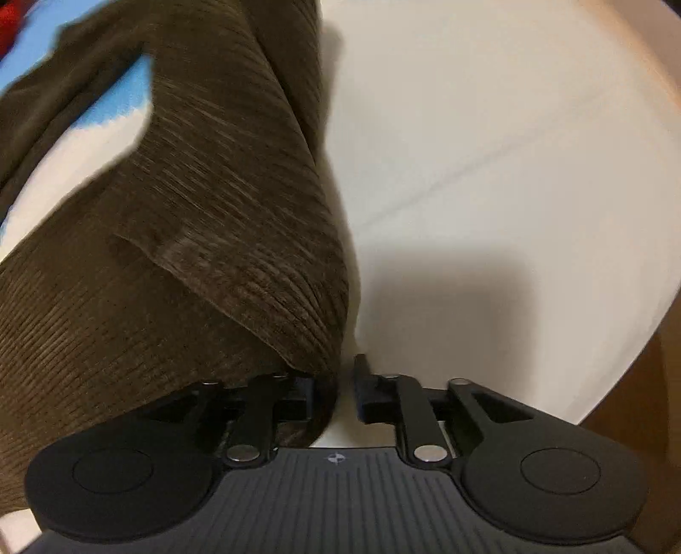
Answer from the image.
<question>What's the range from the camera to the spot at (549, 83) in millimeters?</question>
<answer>193mm</answer>
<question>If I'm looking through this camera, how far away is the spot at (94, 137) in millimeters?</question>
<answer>189mm</answer>
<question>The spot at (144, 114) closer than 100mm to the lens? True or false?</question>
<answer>false</answer>
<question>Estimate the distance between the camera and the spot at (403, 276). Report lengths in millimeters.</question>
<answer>175mm</answer>
